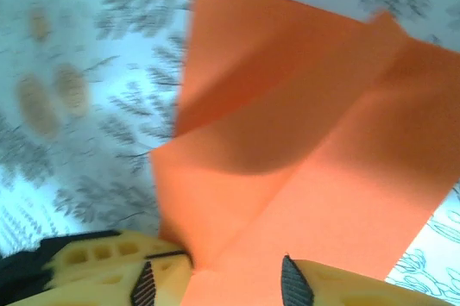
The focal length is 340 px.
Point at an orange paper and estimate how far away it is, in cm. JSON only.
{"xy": [329, 128], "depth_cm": 11.0}
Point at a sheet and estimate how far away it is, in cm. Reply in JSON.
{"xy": [39, 15], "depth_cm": 17.2}
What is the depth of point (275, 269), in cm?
14.7
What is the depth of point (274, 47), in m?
0.112
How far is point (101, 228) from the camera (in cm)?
21.5
